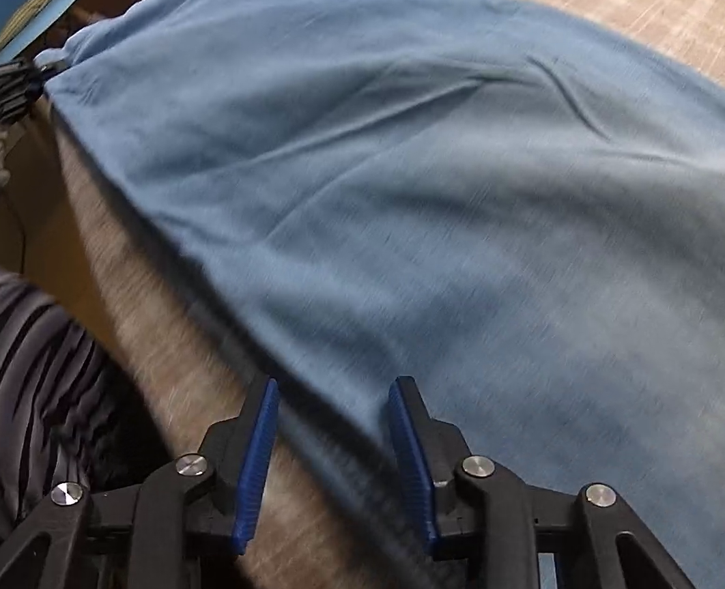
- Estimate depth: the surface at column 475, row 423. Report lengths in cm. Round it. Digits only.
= 12
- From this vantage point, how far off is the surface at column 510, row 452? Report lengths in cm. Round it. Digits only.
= 11
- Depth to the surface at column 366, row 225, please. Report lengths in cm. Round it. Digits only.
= 15
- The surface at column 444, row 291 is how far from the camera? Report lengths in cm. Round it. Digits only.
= 13
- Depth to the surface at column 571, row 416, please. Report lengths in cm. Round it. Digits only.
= 11
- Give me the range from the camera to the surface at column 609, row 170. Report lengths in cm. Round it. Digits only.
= 14
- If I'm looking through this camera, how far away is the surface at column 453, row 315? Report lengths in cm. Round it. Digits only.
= 13
